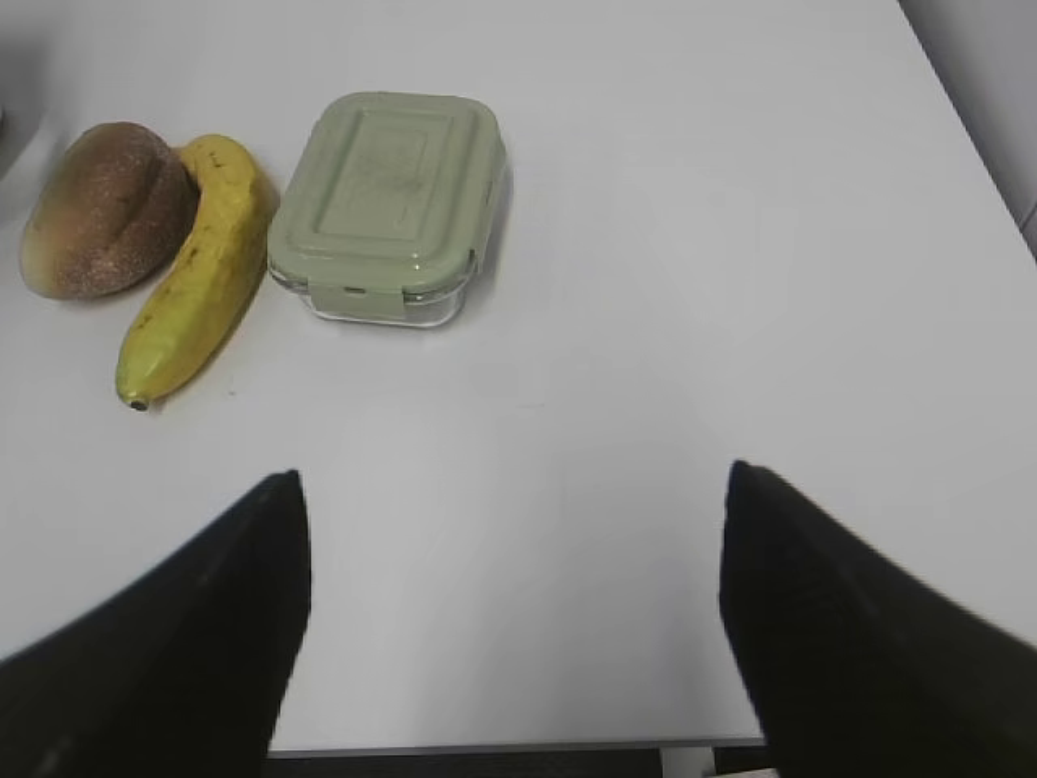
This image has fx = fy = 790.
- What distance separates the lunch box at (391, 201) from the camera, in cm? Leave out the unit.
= 40.2
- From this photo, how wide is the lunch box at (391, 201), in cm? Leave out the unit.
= 10.9
